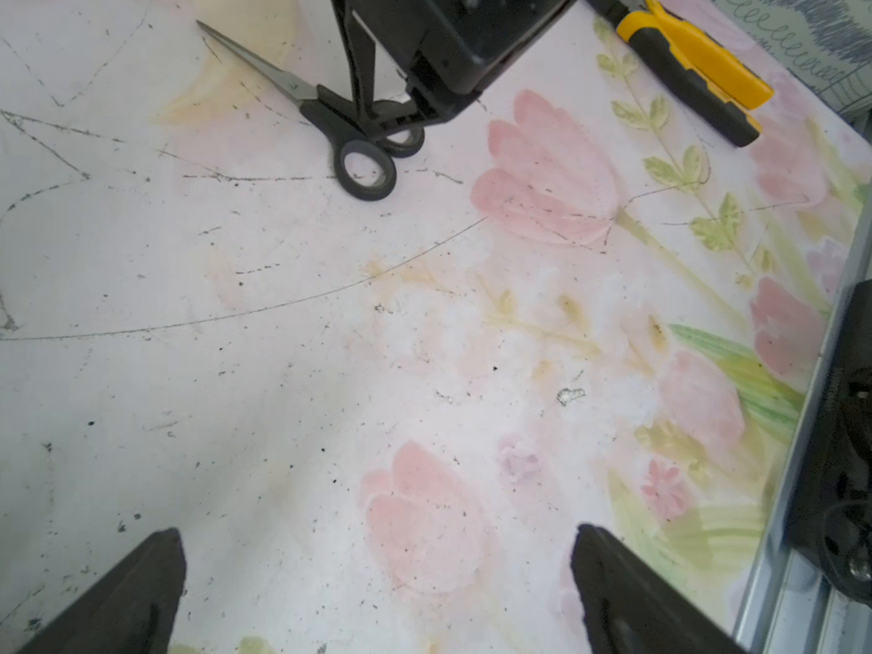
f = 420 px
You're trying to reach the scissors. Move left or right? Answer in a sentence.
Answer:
To center on the scissors, the arm must translate left.
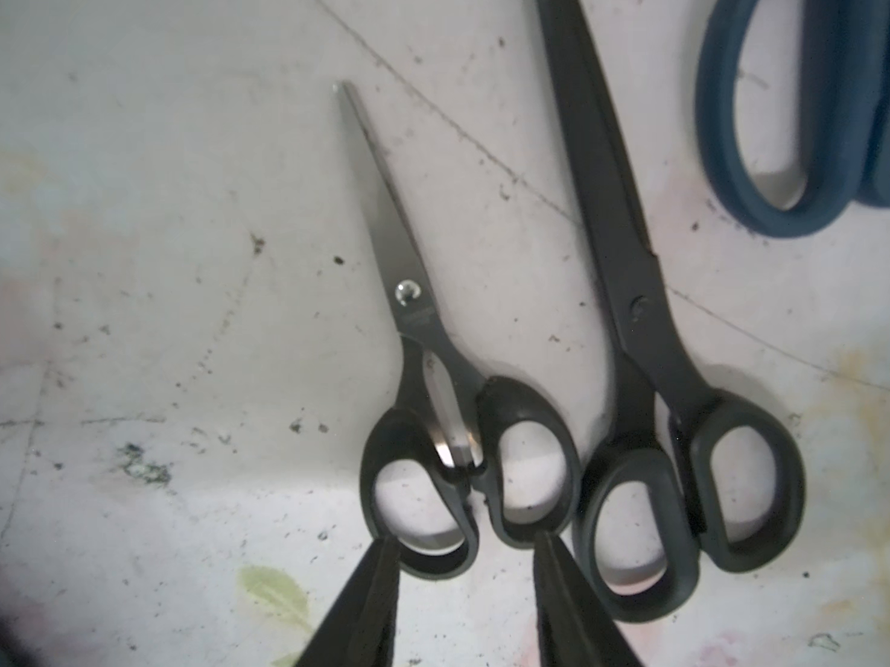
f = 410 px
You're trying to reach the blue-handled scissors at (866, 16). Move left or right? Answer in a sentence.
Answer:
To center on the blue-handled scissors at (866, 16), the arm must translate right.
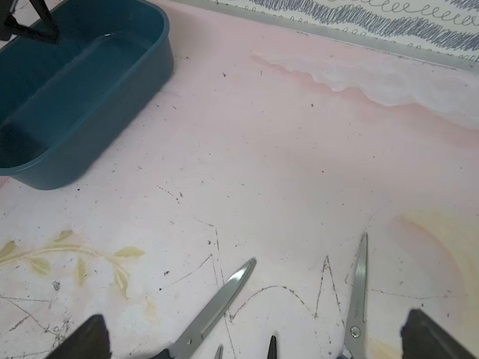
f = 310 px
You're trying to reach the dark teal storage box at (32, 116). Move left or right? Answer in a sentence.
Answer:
To center on the dark teal storage box, the arm must translate left.
